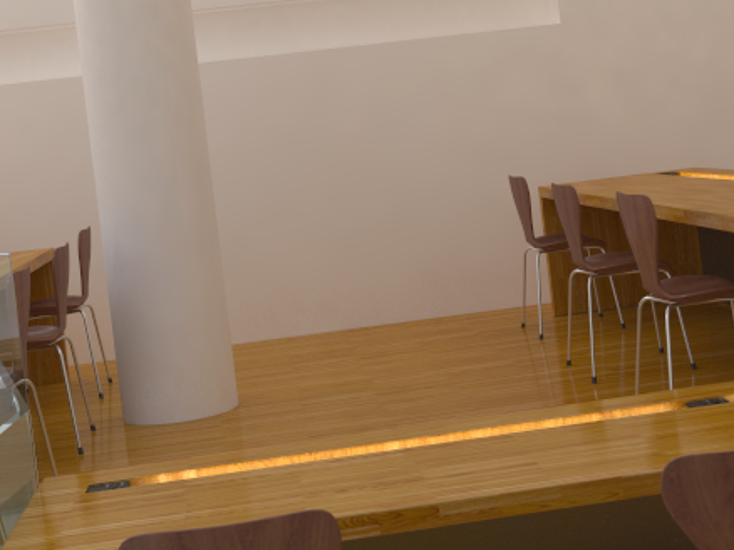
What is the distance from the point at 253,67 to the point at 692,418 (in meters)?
4.26

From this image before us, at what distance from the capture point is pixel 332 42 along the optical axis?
24.5 ft

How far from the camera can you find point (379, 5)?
747cm

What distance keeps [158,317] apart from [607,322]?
84.5 inches

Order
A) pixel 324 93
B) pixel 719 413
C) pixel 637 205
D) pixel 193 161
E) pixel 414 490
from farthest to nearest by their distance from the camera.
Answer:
1. pixel 324 93
2. pixel 193 161
3. pixel 637 205
4. pixel 719 413
5. pixel 414 490

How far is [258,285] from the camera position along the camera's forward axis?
24.0 feet

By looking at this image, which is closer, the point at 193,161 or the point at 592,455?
the point at 592,455

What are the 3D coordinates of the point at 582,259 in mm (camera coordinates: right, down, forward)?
(767, -58, 5284)

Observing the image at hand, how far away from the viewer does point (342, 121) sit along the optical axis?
729 cm

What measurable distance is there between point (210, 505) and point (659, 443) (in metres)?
0.96

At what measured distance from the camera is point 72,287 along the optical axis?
7.25m

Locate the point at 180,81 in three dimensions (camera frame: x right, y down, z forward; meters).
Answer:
(-0.68, -0.70, 5.38)

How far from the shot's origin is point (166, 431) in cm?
529

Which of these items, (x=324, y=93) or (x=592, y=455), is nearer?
(x=592, y=455)

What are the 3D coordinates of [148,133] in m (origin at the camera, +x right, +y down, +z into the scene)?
(-0.78, -0.51, 5.34)

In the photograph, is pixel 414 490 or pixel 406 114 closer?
pixel 414 490

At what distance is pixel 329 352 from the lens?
6669mm

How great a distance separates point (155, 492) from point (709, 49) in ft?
16.1

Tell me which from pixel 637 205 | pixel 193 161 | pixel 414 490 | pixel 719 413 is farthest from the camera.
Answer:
pixel 193 161

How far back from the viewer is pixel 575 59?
7.35 meters

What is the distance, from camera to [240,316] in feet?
24.1

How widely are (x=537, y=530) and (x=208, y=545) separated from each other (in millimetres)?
1310

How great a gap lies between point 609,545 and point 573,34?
4.08 meters
